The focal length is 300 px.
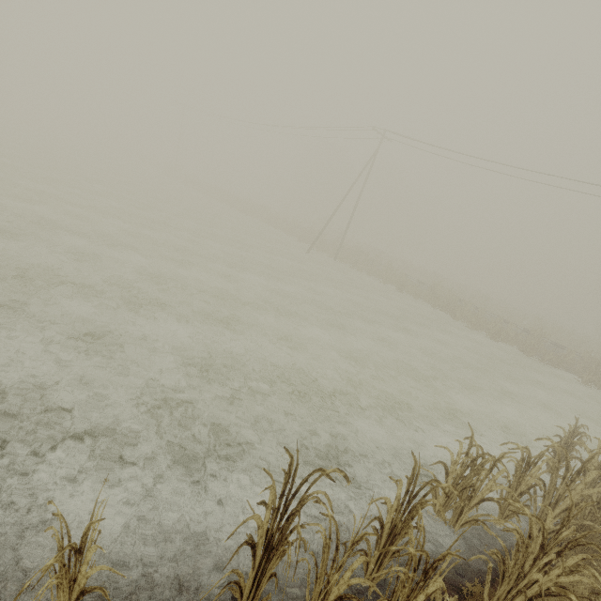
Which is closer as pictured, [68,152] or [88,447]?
[88,447]

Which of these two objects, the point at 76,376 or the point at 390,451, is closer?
the point at 76,376

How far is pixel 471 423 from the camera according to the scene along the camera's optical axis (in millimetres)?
9234

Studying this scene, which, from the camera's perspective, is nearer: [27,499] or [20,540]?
[20,540]

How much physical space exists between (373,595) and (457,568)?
156 centimetres

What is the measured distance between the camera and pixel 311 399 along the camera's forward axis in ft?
24.3

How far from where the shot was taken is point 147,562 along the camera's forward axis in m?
3.20

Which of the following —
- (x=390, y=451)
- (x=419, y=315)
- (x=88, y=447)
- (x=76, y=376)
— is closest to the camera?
(x=88, y=447)

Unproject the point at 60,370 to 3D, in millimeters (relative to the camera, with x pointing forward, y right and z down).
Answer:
(5305, -4235, 1235)

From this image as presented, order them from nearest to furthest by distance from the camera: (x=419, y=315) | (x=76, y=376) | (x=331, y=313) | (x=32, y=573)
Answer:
(x=32, y=573) < (x=76, y=376) < (x=331, y=313) < (x=419, y=315)

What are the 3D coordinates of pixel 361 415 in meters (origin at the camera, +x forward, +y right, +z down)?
(7.49, 1.51, 2.87)

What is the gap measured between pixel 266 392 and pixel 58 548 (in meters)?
4.80

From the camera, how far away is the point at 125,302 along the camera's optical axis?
27.4 ft

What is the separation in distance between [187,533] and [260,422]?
2473 millimetres

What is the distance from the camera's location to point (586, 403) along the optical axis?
17.2 metres

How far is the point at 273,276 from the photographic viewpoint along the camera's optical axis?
17359 millimetres

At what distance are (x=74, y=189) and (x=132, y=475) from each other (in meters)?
22.4

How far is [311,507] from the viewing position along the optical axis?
14.7 ft

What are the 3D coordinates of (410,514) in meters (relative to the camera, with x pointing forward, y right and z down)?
(3.49, 1.28, 2.48)

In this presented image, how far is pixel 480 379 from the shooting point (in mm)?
14203

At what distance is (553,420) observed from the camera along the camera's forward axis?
12.4 metres

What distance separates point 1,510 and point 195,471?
2069 millimetres

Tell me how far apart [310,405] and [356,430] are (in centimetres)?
118
